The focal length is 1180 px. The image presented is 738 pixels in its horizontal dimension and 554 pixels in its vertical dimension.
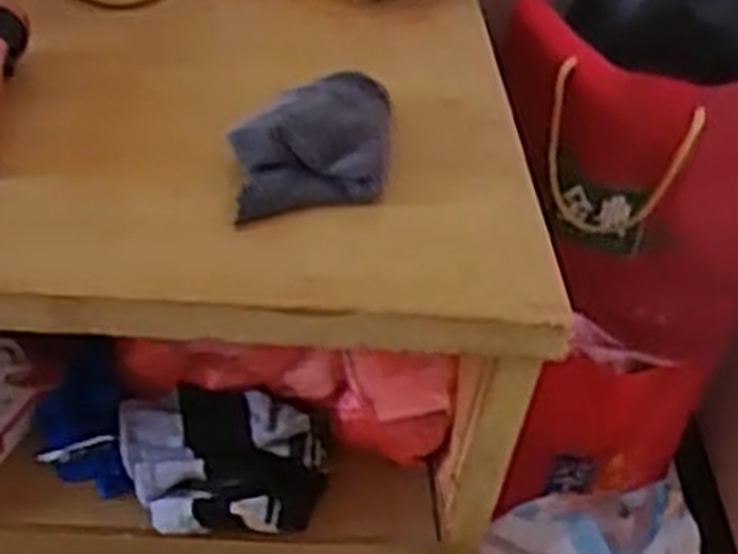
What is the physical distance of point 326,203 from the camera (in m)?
0.66

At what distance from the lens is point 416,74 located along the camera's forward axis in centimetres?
77.6

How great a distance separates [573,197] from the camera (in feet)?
2.88

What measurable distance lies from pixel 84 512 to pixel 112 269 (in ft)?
0.72

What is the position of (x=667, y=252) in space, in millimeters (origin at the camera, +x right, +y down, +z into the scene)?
(225, -19, 904)

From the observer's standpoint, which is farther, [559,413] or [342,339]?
[559,413]

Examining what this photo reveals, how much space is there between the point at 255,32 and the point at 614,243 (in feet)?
1.02

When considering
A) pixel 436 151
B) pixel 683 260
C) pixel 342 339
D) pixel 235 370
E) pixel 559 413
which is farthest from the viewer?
pixel 559 413

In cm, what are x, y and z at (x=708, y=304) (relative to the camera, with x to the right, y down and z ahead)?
(26.4, 2.1, 93.5)

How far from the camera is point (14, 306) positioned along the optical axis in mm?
580

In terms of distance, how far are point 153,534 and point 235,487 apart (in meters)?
0.06

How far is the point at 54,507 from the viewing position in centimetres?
74.5

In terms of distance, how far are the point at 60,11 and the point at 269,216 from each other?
9.78 inches

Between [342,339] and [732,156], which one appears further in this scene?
[732,156]

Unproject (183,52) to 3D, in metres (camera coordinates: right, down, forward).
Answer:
(-0.116, -0.140, 0.730)

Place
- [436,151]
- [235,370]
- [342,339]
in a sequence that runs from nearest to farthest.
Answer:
[342,339], [436,151], [235,370]

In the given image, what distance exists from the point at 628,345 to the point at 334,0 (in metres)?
0.38

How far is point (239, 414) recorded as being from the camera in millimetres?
767

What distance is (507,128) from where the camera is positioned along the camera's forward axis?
2.346ft

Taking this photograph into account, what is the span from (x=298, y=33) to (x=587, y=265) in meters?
0.30

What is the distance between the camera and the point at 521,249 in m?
0.64

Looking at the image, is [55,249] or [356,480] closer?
[55,249]

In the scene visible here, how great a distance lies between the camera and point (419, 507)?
0.78 metres
